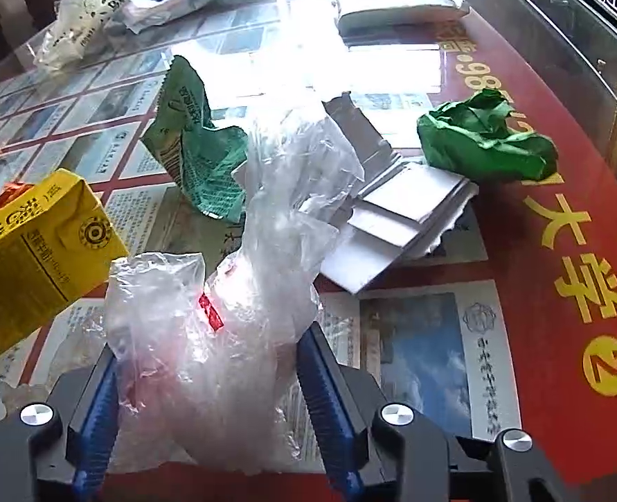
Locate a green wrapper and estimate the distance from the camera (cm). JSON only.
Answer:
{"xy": [194, 141], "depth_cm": 21.0}

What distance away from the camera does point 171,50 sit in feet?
1.293

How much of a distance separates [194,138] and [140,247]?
0.209 feet

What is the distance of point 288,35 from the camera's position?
363 mm

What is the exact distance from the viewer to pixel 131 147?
27.3 centimetres

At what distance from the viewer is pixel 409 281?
0.171 m

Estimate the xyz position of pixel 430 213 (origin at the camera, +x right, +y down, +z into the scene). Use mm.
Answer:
(49, -14, 165)

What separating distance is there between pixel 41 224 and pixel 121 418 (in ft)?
0.220

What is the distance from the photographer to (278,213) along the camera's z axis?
0.106m

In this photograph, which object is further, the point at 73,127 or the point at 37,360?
the point at 73,127

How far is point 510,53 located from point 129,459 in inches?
13.98

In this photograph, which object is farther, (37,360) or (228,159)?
(228,159)

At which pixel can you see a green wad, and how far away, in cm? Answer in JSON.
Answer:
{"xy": [485, 141], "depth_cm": 16.9}

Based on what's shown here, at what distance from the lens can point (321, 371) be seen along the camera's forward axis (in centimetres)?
9.8

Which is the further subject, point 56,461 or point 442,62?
point 442,62

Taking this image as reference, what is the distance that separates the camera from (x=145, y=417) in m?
0.097

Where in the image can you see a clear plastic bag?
(215,317)

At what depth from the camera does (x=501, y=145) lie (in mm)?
166

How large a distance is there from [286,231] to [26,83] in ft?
1.798

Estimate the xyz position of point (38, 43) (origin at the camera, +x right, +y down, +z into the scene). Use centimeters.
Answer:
(-49.4, -39.9, 61.5)
